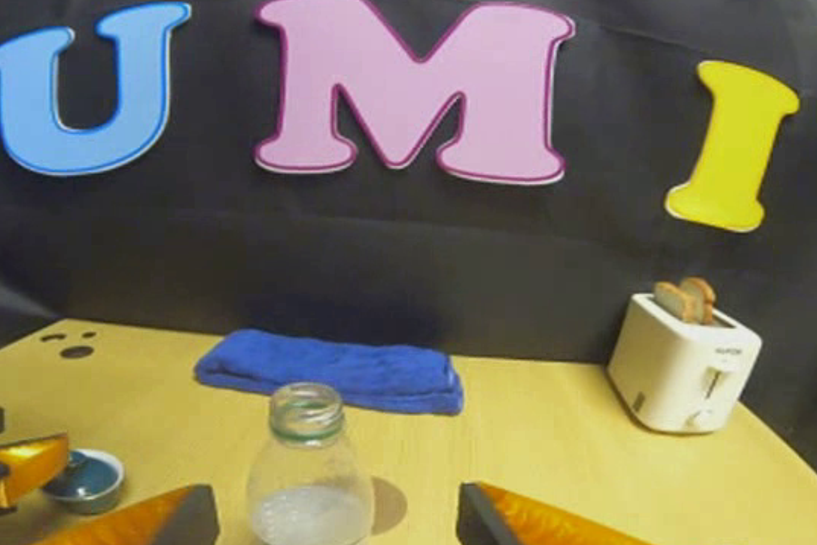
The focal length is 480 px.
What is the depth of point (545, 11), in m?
0.417
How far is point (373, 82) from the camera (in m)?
0.491
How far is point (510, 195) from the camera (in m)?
0.546
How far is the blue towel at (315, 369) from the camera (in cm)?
59.0
